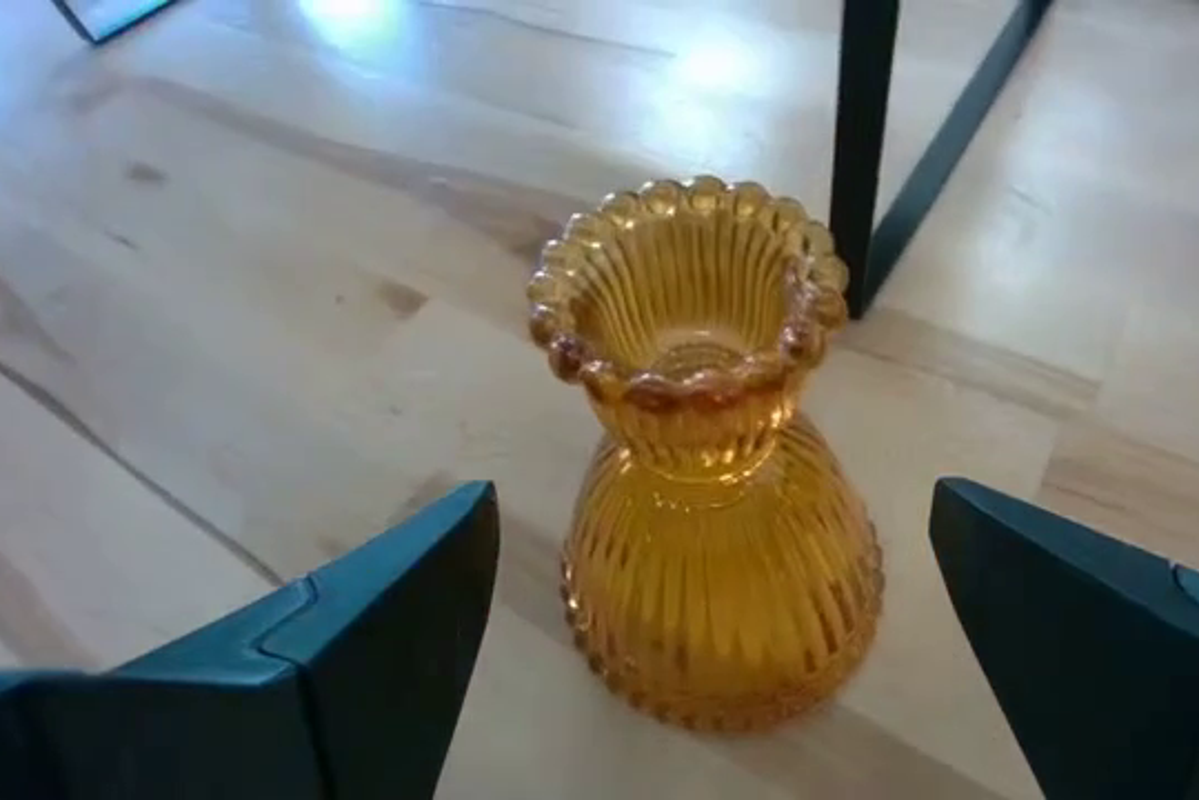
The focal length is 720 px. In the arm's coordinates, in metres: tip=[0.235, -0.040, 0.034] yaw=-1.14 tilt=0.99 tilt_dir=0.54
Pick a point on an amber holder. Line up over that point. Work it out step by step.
Amber holder: at (702, 558)
Spot straight below the gripper: (734, 521)
Gap right in the image: about -0.007 m
Gap up in the image: about 0.000 m
Image right, in the arm's axes = (cos(yaw), sin(yaw)) = (cos(-1.14), sin(-1.14)) = (0.418, -0.909)
Image up, in the arm's axes = (-sin(yaw), cos(yaw)) = (0.909, 0.418)
Move = gap right * image right + gap up * image up = -0.007 * (0.418, -0.909) + 0.000 * (0.909, 0.418) = (-0.003, 0.006) m
Target = tip + move = (0.235, -0.040) + (-0.003, 0.006) = (0.232, -0.034) m
Length of the move = sqrt((-0.003)^2 + 0.006^2) = 0.007 m
Lined up to begin with (within 0.02 m)? 0.007 < 0.02, so yes
